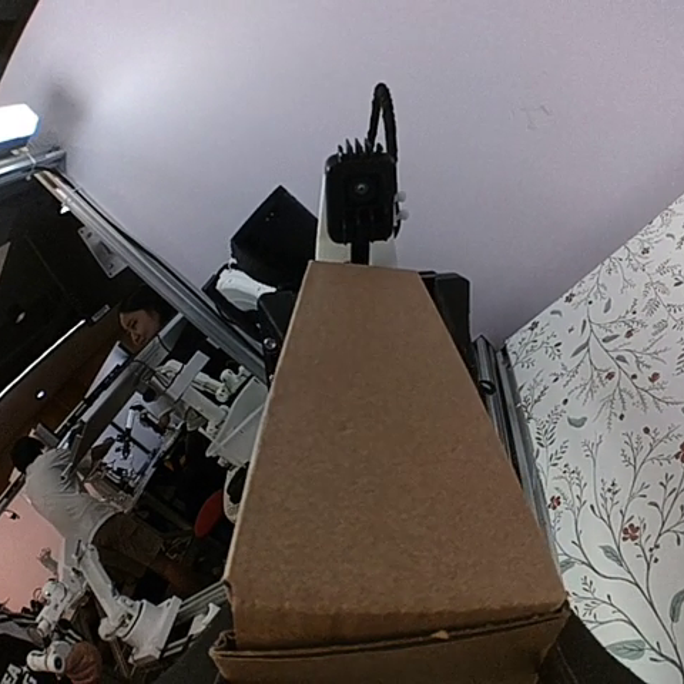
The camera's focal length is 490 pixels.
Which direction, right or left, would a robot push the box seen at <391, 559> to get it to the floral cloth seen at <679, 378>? right
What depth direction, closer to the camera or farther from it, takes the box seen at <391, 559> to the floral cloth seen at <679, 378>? farther
